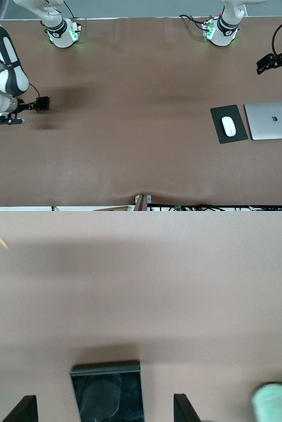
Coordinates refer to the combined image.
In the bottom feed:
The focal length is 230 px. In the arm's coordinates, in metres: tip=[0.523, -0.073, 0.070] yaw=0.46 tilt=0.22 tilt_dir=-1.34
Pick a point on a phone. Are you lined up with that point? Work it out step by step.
Phone: at (107, 397)
Spot straight below the gripper: (113, 348)
Offset right in the image ~ -0.006 m
Offset up in the image ~ -0.050 m
Image right, in the arm's axes = (cos(yaw), sin(yaw)) = (cos(0.46), sin(0.46)) = (0.896, 0.444)
Image up, in the arm's axes = (-sin(yaw), cos(yaw)) = (-0.444, 0.896)
Move = offset right * image right + offset up * image up = -0.006 * (0.896, 0.444) + (-0.050) * (-0.444, 0.896) = (0.017, -0.047) m
New position = tip + move = (0.523, -0.073) + (0.017, -0.047) = (0.540, -0.120) m
Length of the move = sqrt(0.017**2 + (-0.047)**2) = 0.050 m
Lined up (within 0.02 m)? 0.050 >= 0.02, so no
